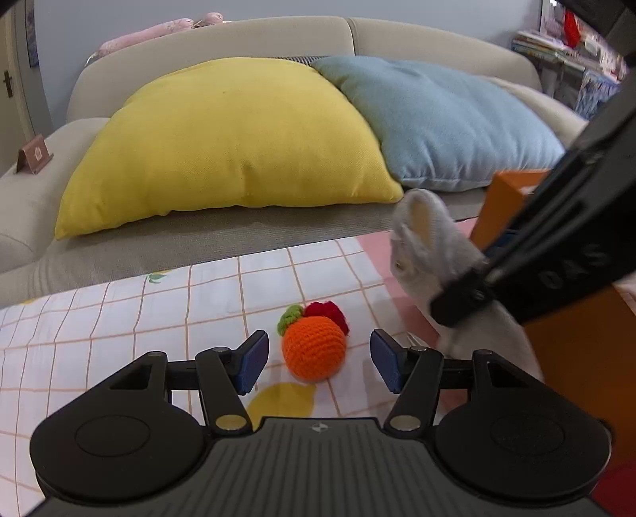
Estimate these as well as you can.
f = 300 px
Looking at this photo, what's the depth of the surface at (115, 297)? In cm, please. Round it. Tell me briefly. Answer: The surface at (115, 297) is at a depth of 23 cm.
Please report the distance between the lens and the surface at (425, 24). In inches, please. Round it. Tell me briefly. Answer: Relative to the camera, the surface at (425, 24) sits at a depth of 33 in.
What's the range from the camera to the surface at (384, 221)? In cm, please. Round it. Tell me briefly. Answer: The depth of the surface at (384, 221) is 31 cm.
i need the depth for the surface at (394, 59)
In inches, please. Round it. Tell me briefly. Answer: The camera sees the surface at (394, 59) at a depth of 31 in.
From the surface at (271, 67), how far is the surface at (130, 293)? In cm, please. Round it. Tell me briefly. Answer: The surface at (130, 293) lies at a distance from the surface at (271, 67) of about 40 cm.
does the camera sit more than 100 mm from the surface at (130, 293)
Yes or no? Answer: Yes.
